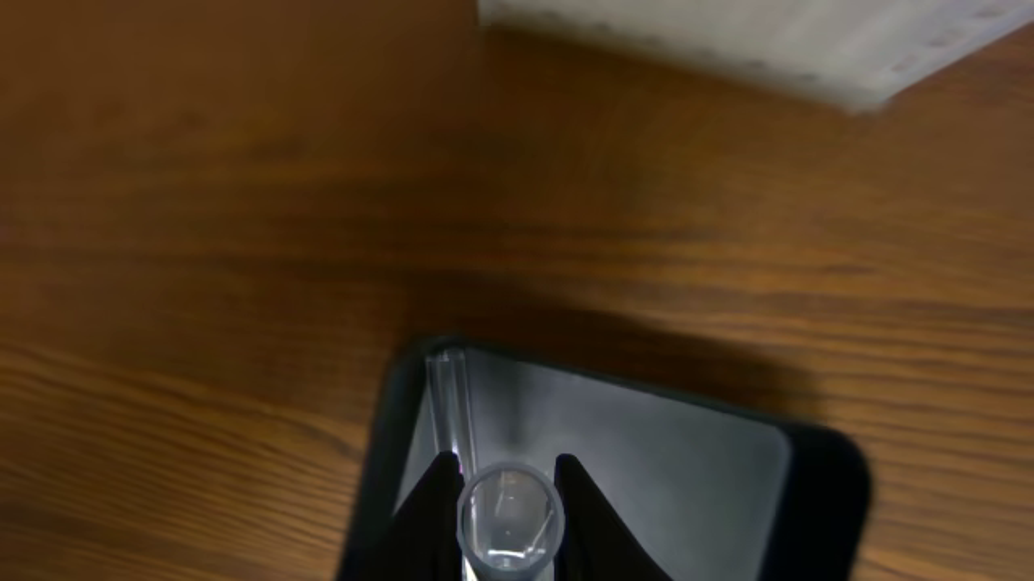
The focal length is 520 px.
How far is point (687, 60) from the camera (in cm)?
23.5
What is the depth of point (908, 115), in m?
0.236
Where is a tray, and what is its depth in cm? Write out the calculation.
Pixel: (824, 483)
Edges: (369, 455), (865, 462)
Apparent size = sqrt((865 - 369)^2 + (462 - 455)^2) = 496 px
Physical size: about 18.4 cm
Distance = focal length * physical size / apparent size = 520 * 18.4 / 496 = 19.3 cm
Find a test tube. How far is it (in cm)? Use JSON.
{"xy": [509, 517], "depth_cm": 8.6}
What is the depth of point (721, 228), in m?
0.236
